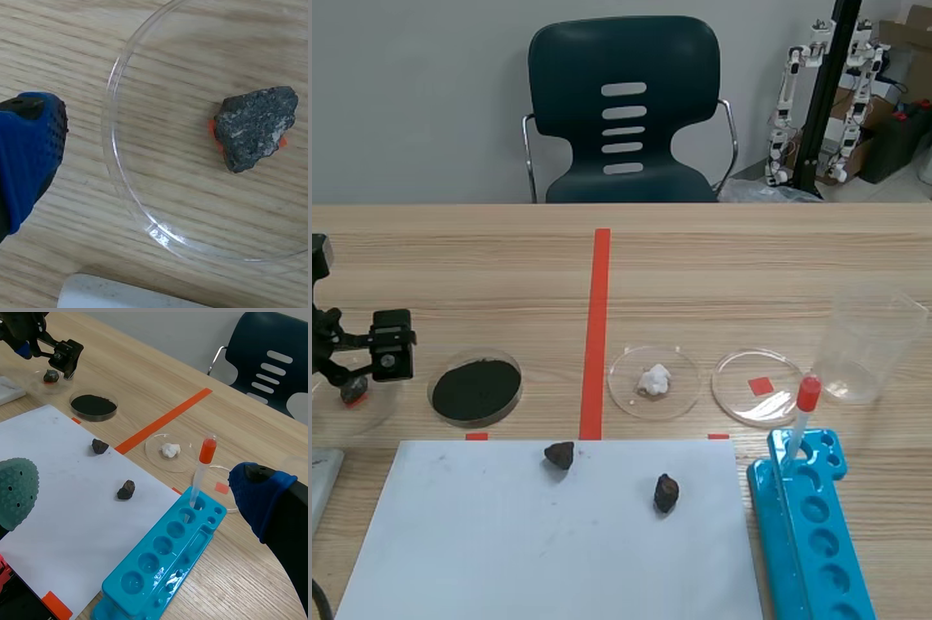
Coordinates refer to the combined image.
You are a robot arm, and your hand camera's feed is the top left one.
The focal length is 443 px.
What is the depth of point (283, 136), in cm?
14.4
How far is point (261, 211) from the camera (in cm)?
14.9
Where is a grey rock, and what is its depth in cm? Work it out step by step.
Pixel: (256, 128)
Edge pixels: (216, 144), (297, 103)
Span in pixels = √((297 − 216)² + (144 − 103)²) = 91 px
True span ≈ 2.8 cm
Depth = focal length × true span ÷ span in pixels = 443 × 2.8 ÷ 91 = 13.6 cm
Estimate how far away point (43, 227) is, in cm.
16.1
